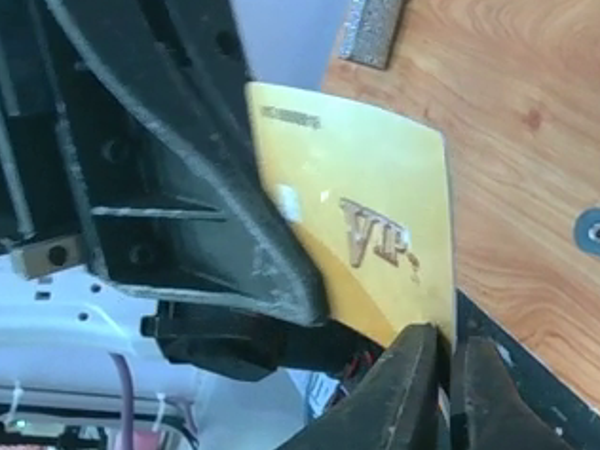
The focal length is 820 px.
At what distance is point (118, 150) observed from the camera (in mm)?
239

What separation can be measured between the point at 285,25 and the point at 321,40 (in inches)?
1.55

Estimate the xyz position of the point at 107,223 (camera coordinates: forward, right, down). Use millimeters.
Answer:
(240, -51, 0)

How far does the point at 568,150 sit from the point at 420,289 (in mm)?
311

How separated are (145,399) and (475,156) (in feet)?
1.695

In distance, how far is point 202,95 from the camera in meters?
0.219

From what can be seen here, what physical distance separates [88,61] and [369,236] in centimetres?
9.2

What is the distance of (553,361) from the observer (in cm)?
40.8

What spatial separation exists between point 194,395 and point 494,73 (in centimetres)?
52.9

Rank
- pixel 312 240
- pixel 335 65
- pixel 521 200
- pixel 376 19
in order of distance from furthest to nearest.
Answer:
pixel 335 65 > pixel 376 19 > pixel 521 200 > pixel 312 240

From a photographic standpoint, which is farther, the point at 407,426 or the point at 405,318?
the point at 405,318

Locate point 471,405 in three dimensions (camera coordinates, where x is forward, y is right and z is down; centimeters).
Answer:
(9.9, 2.1, 2.3)

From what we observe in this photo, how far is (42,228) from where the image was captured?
0.821 feet

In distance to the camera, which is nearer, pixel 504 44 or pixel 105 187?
pixel 105 187

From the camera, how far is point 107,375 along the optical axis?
0.873 m

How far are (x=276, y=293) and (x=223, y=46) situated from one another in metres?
0.075

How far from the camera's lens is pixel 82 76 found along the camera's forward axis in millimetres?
233

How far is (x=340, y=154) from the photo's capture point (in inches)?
6.65

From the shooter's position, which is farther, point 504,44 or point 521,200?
point 504,44

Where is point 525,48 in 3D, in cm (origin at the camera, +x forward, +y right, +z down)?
(49.1, 13.9, -11.0)

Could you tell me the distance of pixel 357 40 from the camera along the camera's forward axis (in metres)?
0.660

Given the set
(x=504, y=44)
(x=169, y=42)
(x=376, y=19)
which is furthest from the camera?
(x=376, y=19)

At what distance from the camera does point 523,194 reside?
1.520 feet
